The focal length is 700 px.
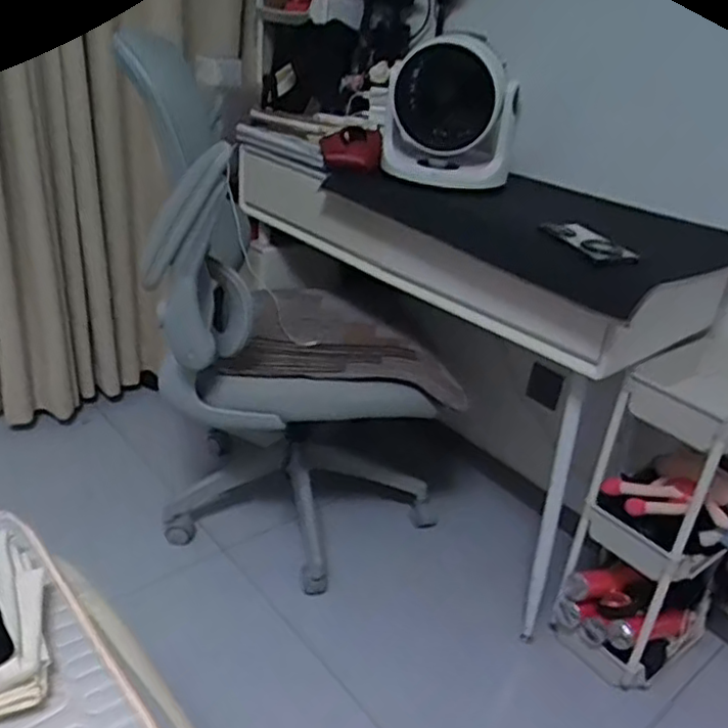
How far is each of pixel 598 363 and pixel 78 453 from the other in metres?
1.37

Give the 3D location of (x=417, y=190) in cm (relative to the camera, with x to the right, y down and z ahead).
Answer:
(10.7, -34.4, 138.3)

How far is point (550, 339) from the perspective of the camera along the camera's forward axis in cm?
109.7

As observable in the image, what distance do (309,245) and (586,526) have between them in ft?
2.70

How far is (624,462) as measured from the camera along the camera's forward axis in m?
1.31

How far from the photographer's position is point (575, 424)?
1.14 metres

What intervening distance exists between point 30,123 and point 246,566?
105.5cm

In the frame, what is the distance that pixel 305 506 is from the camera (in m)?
1.47

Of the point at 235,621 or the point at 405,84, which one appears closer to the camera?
the point at 405,84

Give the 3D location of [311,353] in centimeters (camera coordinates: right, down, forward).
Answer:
(-10.5, -2.1, 138.3)

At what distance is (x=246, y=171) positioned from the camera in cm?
154.0

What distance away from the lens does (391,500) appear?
5.347ft

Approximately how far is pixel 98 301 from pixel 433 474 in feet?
3.21

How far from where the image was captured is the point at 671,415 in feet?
3.49

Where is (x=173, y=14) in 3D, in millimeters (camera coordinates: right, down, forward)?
(-447, -819, 1634)

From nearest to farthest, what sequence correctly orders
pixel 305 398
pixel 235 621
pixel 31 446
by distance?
1. pixel 305 398
2. pixel 235 621
3. pixel 31 446

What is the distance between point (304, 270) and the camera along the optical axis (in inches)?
63.85

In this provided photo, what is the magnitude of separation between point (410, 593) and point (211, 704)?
44.5 centimetres

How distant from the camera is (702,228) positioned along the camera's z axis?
4.163 feet

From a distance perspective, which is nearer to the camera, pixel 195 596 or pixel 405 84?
pixel 405 84

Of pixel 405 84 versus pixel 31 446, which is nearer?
pixel 405 84

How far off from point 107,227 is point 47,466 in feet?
2.09

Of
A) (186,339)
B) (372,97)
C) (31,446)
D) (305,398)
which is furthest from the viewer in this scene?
(31,446)
